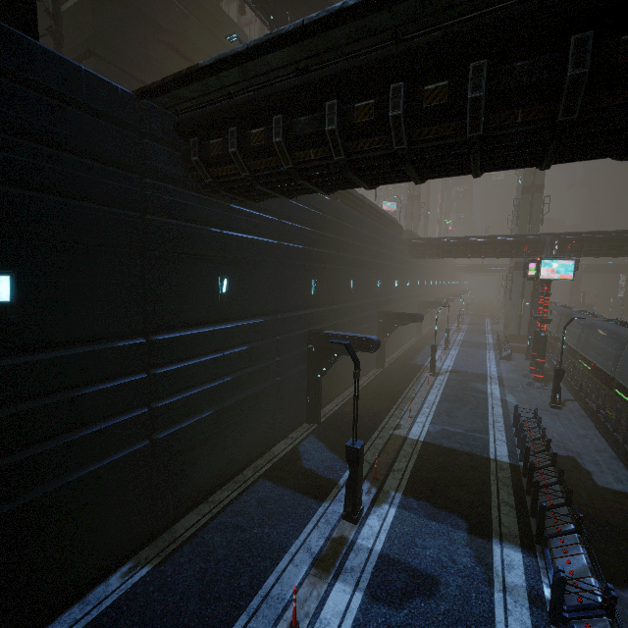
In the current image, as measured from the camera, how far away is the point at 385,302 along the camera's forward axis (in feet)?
92.7

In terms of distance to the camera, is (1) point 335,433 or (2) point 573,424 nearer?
(1) point 335,433

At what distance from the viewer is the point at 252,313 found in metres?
12.4

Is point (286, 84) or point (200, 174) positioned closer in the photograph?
point (286, 84)

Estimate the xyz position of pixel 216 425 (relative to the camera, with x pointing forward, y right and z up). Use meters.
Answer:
(10.77, -3.35, -3.82)

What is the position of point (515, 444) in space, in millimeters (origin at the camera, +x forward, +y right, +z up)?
(14805, 9507, -6176)

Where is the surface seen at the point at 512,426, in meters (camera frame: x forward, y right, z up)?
(16.52, 10.45, -5.91)

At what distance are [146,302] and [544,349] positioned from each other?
25881 mm

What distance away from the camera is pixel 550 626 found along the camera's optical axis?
6965 millimetres

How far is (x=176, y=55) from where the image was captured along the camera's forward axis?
66.1ft

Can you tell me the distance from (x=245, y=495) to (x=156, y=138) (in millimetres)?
11384

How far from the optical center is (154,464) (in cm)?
901

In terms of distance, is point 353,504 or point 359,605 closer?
point 359,605

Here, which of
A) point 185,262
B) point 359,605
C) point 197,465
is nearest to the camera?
point 359,605

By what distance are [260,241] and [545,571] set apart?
13167mm

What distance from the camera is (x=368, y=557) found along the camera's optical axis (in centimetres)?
862

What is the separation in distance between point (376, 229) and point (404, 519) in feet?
64.6

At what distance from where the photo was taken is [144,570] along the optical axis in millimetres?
8094

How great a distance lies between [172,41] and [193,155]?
20.0m

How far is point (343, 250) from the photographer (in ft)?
63.2

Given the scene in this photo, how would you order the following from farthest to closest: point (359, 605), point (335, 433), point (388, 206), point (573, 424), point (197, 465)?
point (388, 206) > point (573, 424) > point (335, 433) > point (197, 465) > point (359, 605)

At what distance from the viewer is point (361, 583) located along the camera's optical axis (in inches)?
311

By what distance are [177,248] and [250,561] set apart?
28.8 ft
